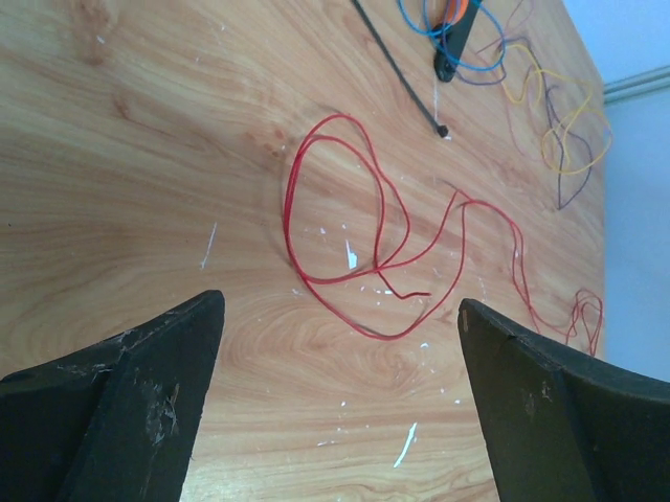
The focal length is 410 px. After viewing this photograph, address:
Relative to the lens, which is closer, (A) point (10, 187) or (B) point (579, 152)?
(A) point (10, 187)

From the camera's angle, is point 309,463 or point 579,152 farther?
point 579,152

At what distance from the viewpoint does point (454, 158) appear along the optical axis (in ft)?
1.152

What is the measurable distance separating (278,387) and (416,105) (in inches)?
8.99

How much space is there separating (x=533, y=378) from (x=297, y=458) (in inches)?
6.40

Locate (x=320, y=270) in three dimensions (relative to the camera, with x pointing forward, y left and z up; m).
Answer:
(0.235, 0.012, -0.009)

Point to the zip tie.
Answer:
[403, 78]

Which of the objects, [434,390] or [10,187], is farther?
[434,390]

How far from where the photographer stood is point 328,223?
24.1 centimetres

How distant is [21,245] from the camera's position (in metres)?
0.138

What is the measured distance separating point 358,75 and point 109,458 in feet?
0.825

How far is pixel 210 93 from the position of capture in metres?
0.192

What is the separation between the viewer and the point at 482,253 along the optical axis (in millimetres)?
377

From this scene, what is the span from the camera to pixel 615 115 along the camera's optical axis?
811 mm

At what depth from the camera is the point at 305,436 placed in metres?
0.220

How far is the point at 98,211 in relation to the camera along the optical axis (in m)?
0.156

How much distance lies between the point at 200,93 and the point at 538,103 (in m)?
0.463

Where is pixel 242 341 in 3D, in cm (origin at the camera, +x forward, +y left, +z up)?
(19.7, 4.8, -4.2)
